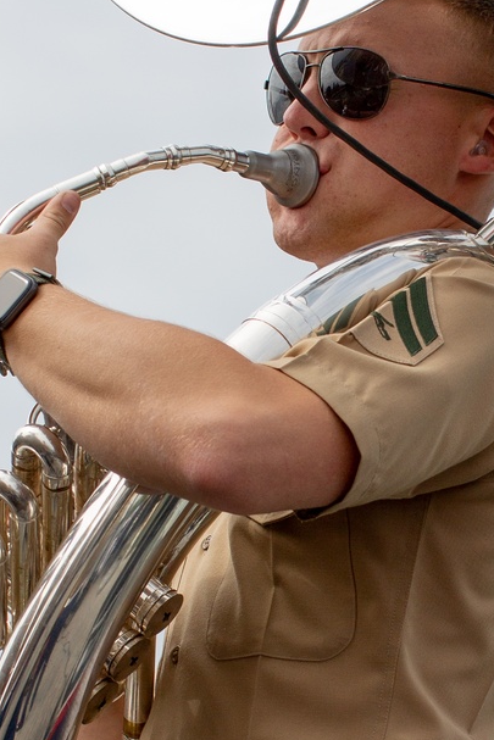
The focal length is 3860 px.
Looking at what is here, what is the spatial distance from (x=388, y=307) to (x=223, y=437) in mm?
407

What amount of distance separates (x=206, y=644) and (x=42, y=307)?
0.34 meters

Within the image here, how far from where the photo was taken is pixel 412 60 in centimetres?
393

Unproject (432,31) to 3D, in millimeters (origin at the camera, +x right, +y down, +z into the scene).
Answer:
(192, -351, 3985)

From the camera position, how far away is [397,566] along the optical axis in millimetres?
3359

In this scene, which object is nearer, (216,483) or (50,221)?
(216,483)

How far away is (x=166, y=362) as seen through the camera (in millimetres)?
3129

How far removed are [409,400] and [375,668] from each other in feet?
0.78

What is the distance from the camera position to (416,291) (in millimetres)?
3416

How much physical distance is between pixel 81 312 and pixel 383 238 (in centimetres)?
59

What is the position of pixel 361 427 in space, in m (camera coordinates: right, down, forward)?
(0.09, 0.05, 3.13)

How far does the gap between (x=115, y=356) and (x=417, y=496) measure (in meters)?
0.39

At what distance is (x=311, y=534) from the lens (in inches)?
133

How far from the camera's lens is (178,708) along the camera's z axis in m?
3.39

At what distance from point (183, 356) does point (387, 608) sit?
332 millimetres

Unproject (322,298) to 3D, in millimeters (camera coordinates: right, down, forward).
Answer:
(68, -64, 3452)

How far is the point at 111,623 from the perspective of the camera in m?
3.35

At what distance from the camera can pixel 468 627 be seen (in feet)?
11.2

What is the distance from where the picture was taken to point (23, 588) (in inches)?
142
